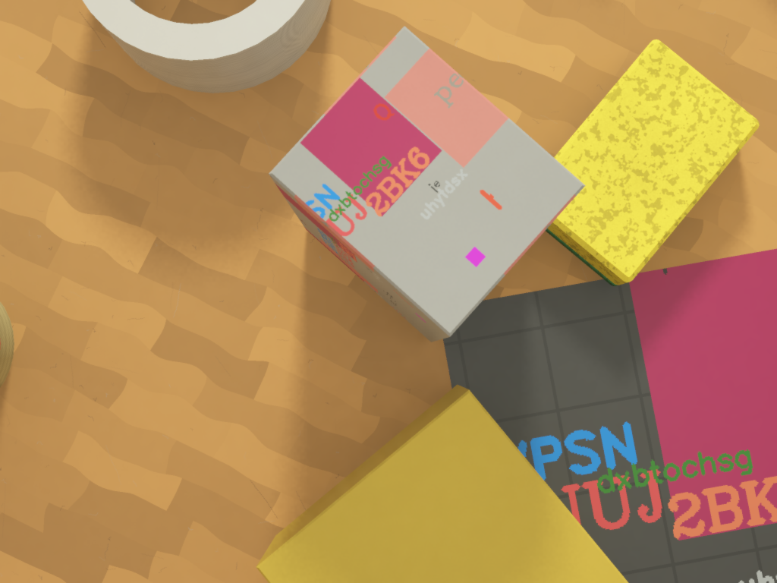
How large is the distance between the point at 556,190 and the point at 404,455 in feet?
0.393

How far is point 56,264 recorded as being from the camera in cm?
42.2

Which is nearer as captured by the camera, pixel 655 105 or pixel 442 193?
pixel 442 193

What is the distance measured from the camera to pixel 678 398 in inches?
16.44

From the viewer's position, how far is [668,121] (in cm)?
39.9

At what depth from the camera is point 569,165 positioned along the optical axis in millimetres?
398

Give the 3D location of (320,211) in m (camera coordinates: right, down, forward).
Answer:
(-0.021, -0.024, 0.290)

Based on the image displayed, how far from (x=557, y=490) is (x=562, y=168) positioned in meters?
0.177

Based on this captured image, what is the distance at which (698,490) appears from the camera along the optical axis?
0.415 meters

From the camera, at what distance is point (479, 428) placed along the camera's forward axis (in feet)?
1.161

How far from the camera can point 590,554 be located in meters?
0.351

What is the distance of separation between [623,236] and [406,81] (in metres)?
0.144

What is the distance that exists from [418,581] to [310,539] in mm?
42

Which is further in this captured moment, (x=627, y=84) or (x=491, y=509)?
(x=627, y=84)

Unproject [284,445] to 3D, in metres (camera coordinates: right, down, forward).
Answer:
(-0.045, 0.067, 0.417)

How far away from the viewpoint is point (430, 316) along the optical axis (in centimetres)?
28.8

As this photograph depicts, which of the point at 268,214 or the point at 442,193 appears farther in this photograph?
the point at 268,214

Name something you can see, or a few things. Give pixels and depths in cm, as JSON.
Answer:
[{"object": "sponge", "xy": [646, 162], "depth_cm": 39.8}]
